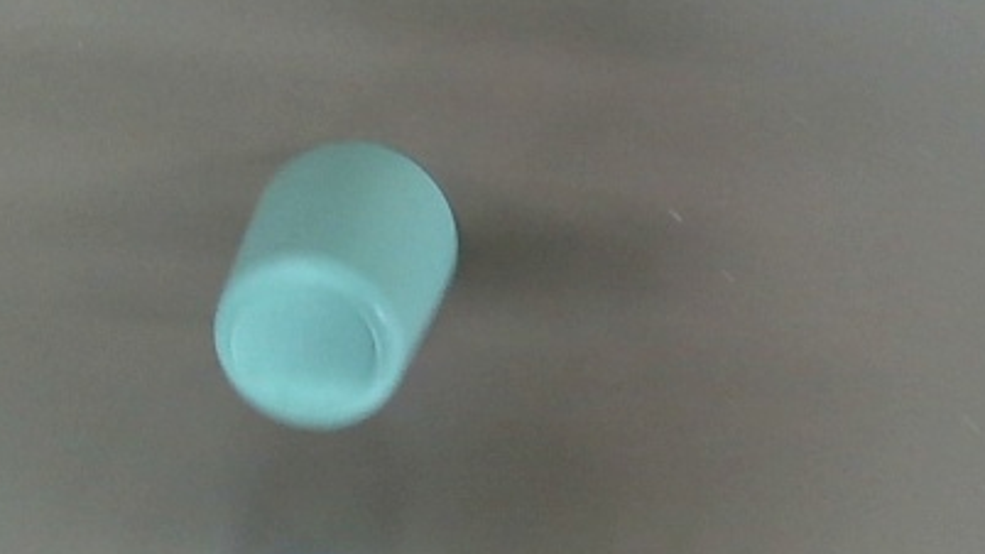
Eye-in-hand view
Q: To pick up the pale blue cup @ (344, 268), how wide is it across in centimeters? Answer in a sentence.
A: To fit around the pale blue cup @ (344, 268), the fingers should spread 6.1 cm.
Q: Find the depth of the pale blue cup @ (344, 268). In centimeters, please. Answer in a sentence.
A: The pale blue cup @ (344, 268) appears at a camera distance of 26.6 cm.
